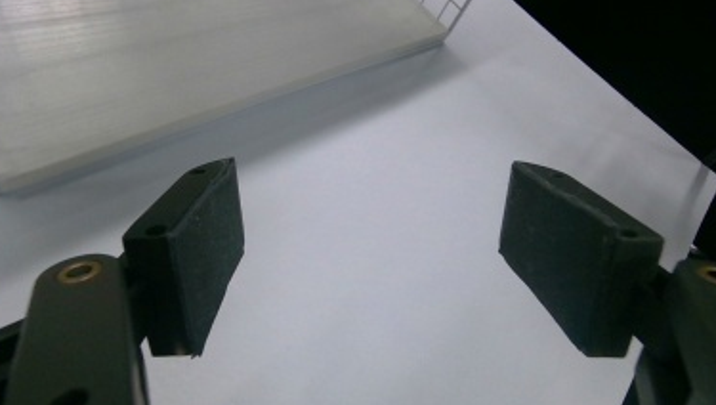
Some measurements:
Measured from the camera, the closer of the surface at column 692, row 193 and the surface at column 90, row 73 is the surface at column 90, row 73.
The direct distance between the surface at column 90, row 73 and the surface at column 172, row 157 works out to 69 mm.
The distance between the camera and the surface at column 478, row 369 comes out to 253 mm.
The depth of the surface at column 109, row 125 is 229 mm.
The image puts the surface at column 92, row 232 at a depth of 209 mm.
